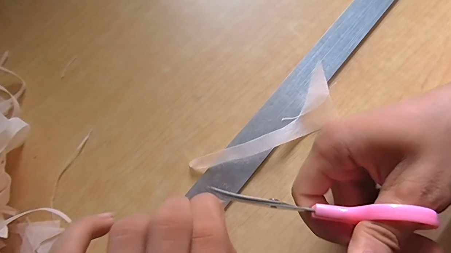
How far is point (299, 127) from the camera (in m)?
0.212
